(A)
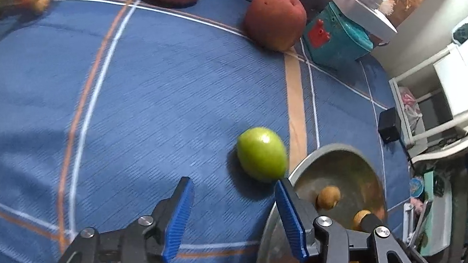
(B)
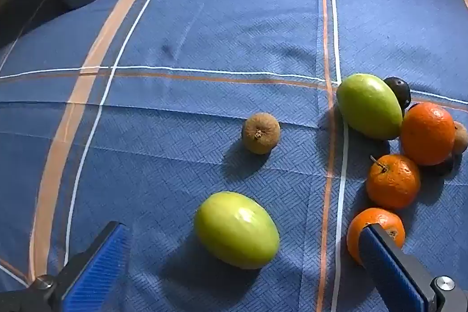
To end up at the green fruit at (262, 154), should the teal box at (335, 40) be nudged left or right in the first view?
left

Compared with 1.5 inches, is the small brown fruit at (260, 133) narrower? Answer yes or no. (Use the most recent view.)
yes

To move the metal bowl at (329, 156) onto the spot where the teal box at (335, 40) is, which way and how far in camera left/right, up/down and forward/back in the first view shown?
right 1.7 inches, then up 6.0 inches, then forward 1.7 inches

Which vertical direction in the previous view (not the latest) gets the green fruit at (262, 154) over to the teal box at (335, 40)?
up

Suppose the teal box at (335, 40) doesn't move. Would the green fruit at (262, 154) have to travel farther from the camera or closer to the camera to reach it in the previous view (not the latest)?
farther

